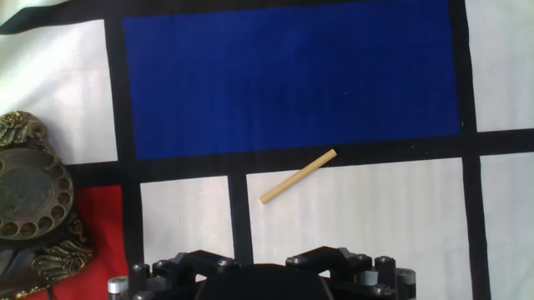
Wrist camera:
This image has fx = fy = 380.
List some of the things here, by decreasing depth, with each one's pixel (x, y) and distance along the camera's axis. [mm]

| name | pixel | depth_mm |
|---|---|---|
| wooden stick | [330, 154] | 422 |
| vintage rotary telephone | [43, 241] | 357 |

